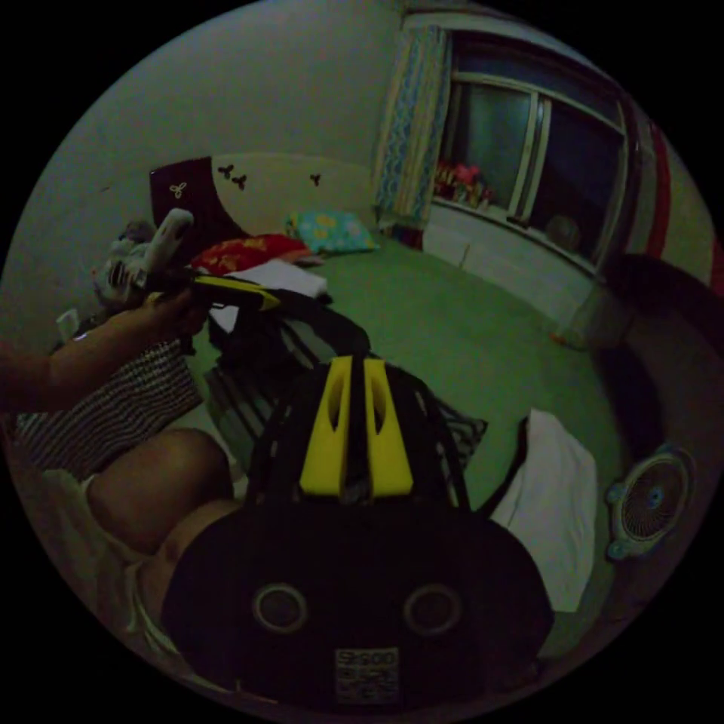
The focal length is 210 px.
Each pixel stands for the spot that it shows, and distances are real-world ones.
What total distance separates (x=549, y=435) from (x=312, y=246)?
1.303 m

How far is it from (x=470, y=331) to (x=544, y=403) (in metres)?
0.392

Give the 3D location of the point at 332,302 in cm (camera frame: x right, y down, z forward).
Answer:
(-12.0, -24.1, 77.1)

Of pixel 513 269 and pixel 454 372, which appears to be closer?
pixel 454 372

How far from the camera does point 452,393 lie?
54.0 centimetres

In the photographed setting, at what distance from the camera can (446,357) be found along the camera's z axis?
64.2cm

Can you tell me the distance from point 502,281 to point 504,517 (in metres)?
1.616

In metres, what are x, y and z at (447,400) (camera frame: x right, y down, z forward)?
(0.214, 0.086, 0.518)

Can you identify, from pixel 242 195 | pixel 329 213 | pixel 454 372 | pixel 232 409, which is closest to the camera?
pixel 232 409

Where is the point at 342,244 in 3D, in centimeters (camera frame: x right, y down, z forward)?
(-13.4, -76.1, 119.7)

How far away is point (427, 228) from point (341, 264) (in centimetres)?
96.6

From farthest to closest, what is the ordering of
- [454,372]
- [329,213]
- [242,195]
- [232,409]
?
[329,213] > [242,195] > [454,372] > [232,409]

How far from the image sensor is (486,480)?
0.372 metres

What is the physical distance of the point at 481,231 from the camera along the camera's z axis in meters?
1.284

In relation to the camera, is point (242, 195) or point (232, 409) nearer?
point (232, 409)

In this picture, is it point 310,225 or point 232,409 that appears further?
point 310,225

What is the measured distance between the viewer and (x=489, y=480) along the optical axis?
1.224 feet

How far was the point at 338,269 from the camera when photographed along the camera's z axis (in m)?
1.033

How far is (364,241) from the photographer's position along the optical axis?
1317 mm

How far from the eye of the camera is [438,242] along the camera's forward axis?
1.507 meters

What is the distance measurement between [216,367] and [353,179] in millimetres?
1731

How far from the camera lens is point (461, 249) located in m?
1.427

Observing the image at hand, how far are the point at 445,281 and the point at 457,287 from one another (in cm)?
8.3
